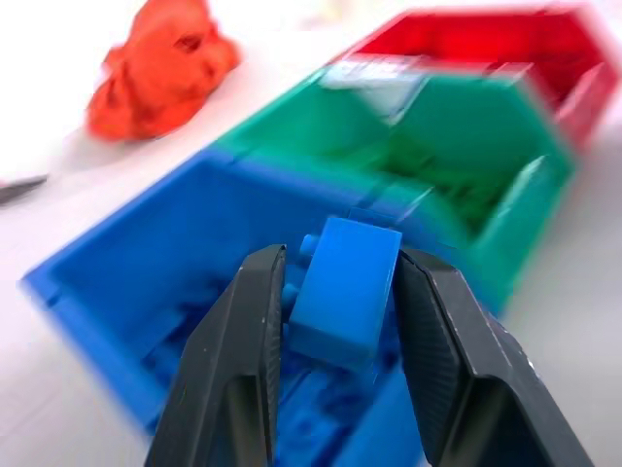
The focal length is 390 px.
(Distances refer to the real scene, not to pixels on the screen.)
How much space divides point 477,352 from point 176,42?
469 millimetres

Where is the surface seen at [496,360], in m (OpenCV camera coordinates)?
(0.029, 0.019, 0.058)

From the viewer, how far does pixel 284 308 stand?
0.281 ft

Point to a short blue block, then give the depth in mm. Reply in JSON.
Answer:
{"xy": [344, 287], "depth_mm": 85}

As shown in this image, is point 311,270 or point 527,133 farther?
point 527,133

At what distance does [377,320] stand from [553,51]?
31.5 cm

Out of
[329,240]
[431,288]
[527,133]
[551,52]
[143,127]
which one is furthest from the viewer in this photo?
[143,127]

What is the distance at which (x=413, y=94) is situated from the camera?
0.251 metres

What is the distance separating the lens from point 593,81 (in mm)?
257

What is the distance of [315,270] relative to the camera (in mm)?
88

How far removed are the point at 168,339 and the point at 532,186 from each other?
0.694ft

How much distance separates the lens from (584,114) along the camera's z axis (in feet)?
0.814

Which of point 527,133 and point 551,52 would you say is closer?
point 527,133

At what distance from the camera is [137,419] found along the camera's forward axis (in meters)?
0.118

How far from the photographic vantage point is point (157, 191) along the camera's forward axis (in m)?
0.203

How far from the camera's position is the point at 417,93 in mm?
249

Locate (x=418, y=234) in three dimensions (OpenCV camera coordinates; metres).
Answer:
(0.038, 0.000, 0.134)
